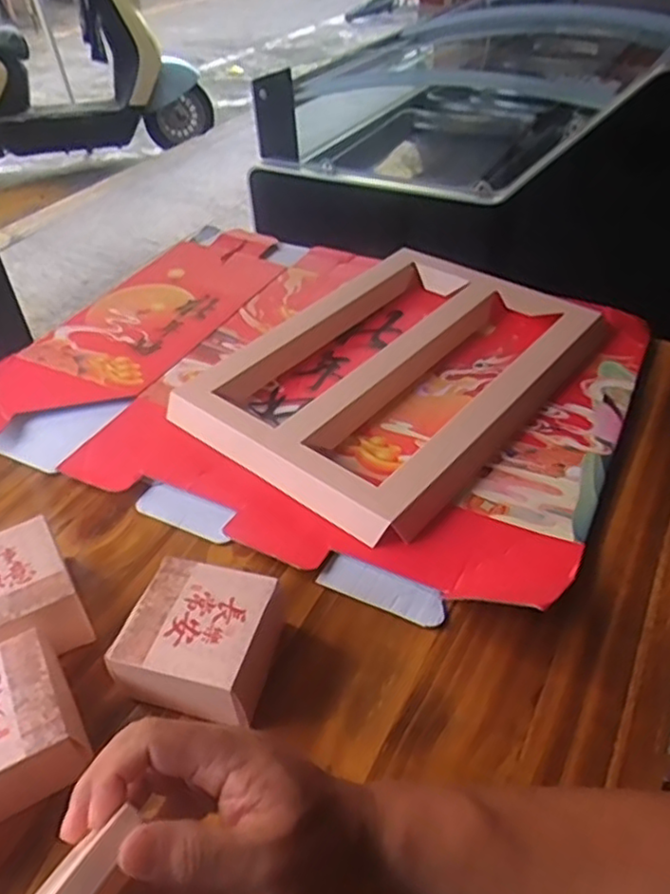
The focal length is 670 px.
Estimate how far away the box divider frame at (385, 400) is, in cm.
68.1
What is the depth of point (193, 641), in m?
0.42
